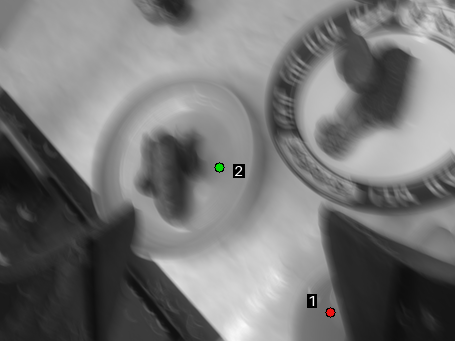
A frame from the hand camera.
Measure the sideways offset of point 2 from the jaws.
15 mm to the left

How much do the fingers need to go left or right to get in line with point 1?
68 mm to the right

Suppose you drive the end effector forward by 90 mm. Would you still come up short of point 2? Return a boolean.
true

